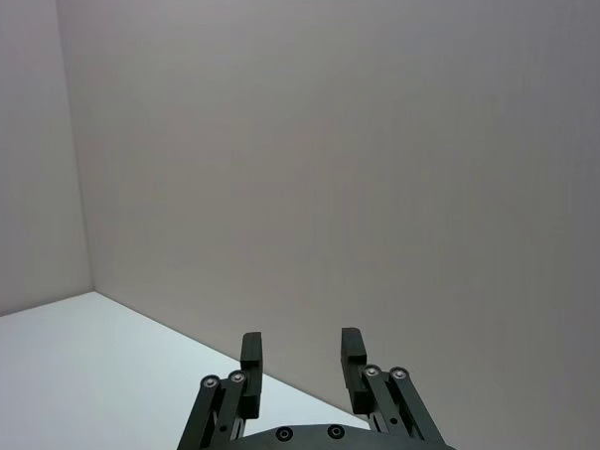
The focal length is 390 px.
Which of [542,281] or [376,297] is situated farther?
[376,297]

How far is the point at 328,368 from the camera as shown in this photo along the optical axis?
44.7 cm

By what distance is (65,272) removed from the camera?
0.701 metres

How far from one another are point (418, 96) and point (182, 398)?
418mm

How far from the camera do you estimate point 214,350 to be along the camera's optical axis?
1.866 feet

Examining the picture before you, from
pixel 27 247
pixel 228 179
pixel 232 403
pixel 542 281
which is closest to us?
pixel 232 403

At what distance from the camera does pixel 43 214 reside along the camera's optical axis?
0.644 metres

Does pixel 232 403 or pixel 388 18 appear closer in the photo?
pixel 232 403

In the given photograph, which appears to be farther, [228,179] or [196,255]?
[196,255]

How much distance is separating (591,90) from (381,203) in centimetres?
17.2

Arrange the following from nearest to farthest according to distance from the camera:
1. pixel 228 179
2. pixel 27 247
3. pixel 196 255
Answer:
1. pixel 228 179
2. pixel 196 255
3. pixel 27 247

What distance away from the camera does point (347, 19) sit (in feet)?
1.159

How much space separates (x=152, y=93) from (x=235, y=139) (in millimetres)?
170

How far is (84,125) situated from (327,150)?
1.658ft

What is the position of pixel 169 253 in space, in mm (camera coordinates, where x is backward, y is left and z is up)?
(-599, 202, -45)

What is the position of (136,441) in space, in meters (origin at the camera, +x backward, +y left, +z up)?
(-0.394, 0.169, -0.224)

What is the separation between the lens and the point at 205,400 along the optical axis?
13.0cm

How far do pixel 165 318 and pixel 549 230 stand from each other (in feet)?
1.832

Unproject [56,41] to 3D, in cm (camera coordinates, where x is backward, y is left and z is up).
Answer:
(-61.5, 39.0, 29.5)

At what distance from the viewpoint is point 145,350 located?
1.862 feet

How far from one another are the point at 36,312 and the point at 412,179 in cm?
67.4

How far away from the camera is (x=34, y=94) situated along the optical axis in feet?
1.988

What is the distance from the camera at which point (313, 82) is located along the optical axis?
0.388 m
